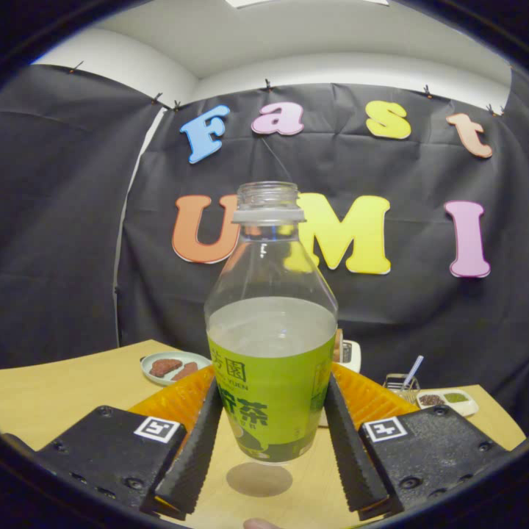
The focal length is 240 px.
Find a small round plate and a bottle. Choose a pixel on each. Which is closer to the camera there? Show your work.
Small round plate: at (175, 355), depth ≈ 64.5 cm
Bottle: at (270, 307), depth ≈ 9.2 cm
Comparison: 9.2 < 64.5
Answer: bottle
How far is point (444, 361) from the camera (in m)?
0.54
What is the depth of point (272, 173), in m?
0.76
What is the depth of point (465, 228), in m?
0.56
